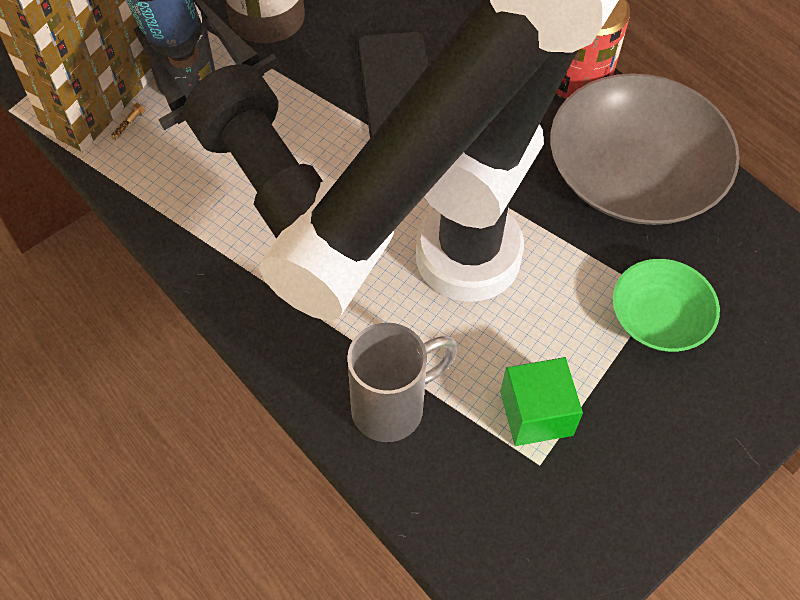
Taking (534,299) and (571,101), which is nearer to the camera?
(534,299)

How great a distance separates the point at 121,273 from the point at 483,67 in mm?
1391

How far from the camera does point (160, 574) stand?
166.7 cm

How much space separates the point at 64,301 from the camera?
1.917 metres

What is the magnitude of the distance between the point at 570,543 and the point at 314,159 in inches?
18.62

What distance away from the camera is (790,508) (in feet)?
5.695

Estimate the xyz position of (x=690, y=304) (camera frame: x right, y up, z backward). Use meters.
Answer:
(0.281, -0.004, -0.990)

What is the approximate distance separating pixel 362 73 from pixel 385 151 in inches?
15.75

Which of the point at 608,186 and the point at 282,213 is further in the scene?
the point at 608,186

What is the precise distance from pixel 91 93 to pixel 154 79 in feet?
0.281

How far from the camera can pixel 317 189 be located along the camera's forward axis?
2.789 feet

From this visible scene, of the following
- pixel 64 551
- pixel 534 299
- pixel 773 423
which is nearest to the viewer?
pixel 773 423

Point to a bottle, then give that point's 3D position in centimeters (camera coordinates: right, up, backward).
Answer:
(170, 28), at (-20.7, 24.5, -92.5)

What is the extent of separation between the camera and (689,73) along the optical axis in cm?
138.4

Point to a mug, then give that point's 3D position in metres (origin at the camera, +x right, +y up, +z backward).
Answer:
(392, 369), at (-0.007, -0.064, -0.936)

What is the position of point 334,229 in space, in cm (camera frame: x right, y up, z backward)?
(-5.2, 5.6, -80.6)

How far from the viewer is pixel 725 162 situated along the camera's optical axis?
1045mm

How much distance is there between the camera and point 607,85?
3.564 feet

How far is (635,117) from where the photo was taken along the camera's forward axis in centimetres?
109.9
